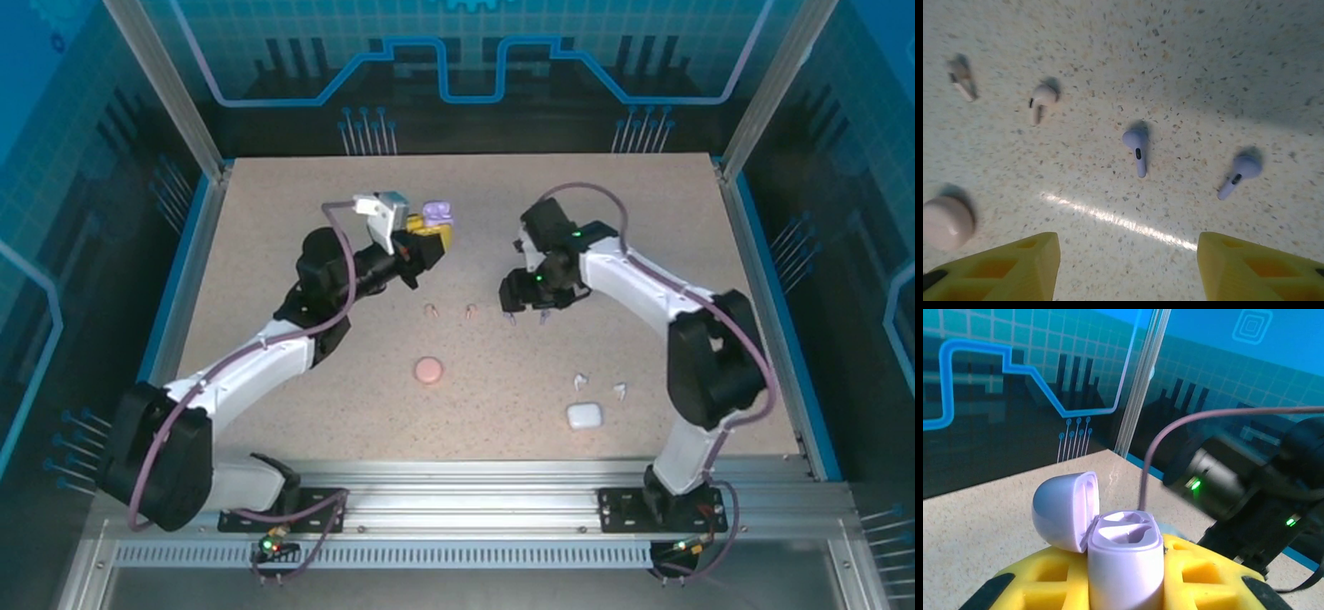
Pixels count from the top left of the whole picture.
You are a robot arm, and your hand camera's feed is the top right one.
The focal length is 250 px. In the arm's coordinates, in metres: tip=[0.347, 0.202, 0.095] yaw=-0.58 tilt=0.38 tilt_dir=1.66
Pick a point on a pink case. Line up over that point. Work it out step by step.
Pink case: at (945, 223)
Where the gripper would land: (1156, 184)
Gap right in the picture ≈ -0.176 m
Gap up in the picture ≈ -0.041 m
Picture right, in the arm's axes = (cos(yaw), sin(yaw)) = (cos(-0.58), sin(-0.58)) = (0.836, -0.548)
Picture up, in the arm's axes = (-sin(yaw), cos(yaw)) = (0.548, 0.836)
Move = gap right × picture right + gap up × picture up = -0.176 × (0.836, -0.548) + (-0.041) × (0.548, 0.836) = (-0.170, 0.062) m
Target = tip + move = (0.347, 0.202) + (-0.170, 0.062) = (0.177, 0.264) m
Length of the move = √((-0.170)² + 0.062²) = 0.181 m
Lined up before moving (within 0.02 m)? 0.181 ≥ 0.02, so no
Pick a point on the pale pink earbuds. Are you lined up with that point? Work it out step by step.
Pale pink earbuds: at (1042, 97)
Where the gripper would land: (1156, 184)
Gap right in the picture ≈ -0.078 m
Gap up in the picture ≈ 0.060 m
Picture right, in the arm's axes = (cos(yaw), sin(yaw)) = (cos(-0.58), sin(-0.58)) = (0.836, -0.548)
Picture up, in the arm's axes = (-sin(yaw), cos(yaw)) = (0.548, 0.836)
Move = gap right × picture right + gap up × picture up = -0.078 × (0.836, -0.548) + 0.060 × (0.548, 0.836) = (-0.032, 0.093) m
Target = tip + move = (0.347, 0.202) + (-0.032, 0.093) = (0.315, 0.295) m
Length of the move = √((-0.032)² + 0.093²) = 0.098 m
Lined up (within 0.02 m)? 0.098 ≥ 0.02, so no
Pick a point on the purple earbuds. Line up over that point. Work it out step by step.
Purple earbuds: at (1137, 147)
Where the gripper would land: (1156, 184)
Gap right in the picture ≈ -0.011 m
Gap up in the picture ≈ 0.028 m
Picture right, in the arm's axes = (cos(yaw), sin(yaw)) = (cos(-0.58), sin(-0.58)) = (0.836, -0.548)
Picture up, in the arm's axes = (-sin(yaw), cos(yaw)) = (0.548, 0.836)
Move = gap right × picture right + gap up × picture up = -0.011 × (0.836, -0.548) + 0.028 × (0.548, 0.836) = (0.006, 0.029) m
Target = tip + move = (0.347, 0.202) + (0.006, 0.029) = (0.353, 0.231) m
Length of the move = √(0.006² + 0.029²) = 0.030 m
Lined up before moving (within 0.02 m)? 0.030 ≥ 0.02, so no
